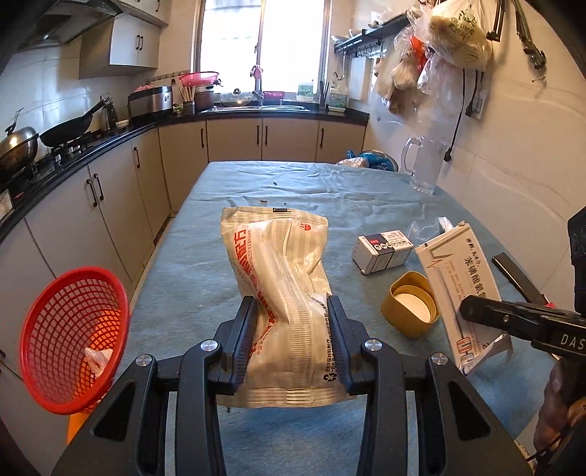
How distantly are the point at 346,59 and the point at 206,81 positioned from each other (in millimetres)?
1126

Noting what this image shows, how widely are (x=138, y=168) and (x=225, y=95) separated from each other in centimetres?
103.4

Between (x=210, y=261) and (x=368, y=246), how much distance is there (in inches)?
7.58

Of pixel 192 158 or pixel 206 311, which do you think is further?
pixel 192 158

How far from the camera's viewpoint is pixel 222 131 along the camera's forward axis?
1.276 meters

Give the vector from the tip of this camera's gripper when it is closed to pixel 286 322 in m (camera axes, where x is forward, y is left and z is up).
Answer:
(-0.038, 0.002, 0.001)

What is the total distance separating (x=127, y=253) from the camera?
96.6cm

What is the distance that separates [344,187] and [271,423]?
45.9 cm

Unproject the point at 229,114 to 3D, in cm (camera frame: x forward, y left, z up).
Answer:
(121.7, 39.0, 82.3)

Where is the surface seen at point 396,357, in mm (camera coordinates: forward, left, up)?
(68, -39, -42)

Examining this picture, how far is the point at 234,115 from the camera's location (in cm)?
122.6

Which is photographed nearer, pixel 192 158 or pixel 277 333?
pixel 277 333

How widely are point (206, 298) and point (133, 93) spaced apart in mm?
1612

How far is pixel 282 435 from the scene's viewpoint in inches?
4.74

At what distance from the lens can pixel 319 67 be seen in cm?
150.8

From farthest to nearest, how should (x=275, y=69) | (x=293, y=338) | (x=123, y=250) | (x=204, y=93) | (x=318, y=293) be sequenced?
1. (x=275, y=69)
2. (x=204, y=93)
3. (x=123, y=250)
4. (x=318, y=293)
5. (x=293, y=338)

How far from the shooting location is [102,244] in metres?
0.737

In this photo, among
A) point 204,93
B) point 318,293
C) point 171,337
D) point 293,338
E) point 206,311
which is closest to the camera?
point 293,338

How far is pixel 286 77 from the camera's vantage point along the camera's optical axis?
155.3 cm

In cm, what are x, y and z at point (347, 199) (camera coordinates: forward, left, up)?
(43.2, -11.1, 8.8)

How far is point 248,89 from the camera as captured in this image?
1.567 meters

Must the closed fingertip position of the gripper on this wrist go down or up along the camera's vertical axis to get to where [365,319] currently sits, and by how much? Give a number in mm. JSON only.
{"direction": "down", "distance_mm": 44}

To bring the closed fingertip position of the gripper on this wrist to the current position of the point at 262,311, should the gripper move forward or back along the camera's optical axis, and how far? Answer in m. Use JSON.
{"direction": "back", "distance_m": 0.023}

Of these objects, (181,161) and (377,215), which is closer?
(377,215)

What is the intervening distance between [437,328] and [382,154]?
0.937 meters

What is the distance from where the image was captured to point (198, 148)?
1318 millimetres

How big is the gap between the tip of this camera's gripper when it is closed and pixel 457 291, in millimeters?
127
